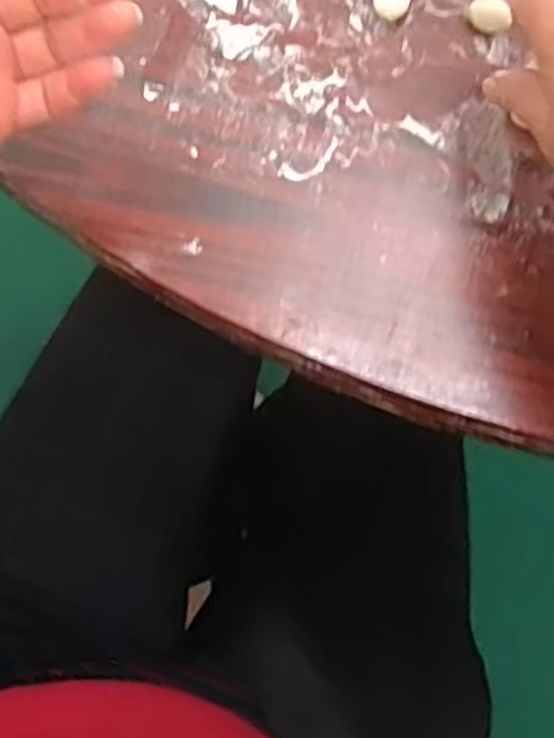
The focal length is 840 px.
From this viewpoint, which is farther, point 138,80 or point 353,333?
point 138,80

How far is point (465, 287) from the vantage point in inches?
14.40

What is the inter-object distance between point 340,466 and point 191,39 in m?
0.335

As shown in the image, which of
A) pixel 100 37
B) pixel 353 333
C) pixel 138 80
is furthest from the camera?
pixel 138 80

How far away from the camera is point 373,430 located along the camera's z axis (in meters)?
0.632

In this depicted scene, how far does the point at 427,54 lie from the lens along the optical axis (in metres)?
0.406

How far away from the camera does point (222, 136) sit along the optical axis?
389 mm

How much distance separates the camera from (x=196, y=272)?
0.365 meters

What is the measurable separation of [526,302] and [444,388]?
0.055m

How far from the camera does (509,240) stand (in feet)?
1.228

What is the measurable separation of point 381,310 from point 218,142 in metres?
0.112

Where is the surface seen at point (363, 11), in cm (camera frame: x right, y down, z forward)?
(4.5, -18.7, 41.5)

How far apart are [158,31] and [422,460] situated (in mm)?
359

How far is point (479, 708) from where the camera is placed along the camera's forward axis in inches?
21.42

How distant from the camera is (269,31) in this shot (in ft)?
1.345

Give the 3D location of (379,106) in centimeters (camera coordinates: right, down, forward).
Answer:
(5.0, -12.8, 39.6)

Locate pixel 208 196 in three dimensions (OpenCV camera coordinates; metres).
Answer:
(-0.032, -0.080, 0.378)

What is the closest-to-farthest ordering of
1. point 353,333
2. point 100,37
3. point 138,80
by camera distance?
point 100,37 → point 353,333 → point 138,80

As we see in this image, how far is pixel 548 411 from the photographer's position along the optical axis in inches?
13.79

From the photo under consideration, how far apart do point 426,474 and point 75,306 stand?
0.274 meters

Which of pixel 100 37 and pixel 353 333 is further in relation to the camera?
pixel 353 333

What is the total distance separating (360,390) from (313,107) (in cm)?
14.1
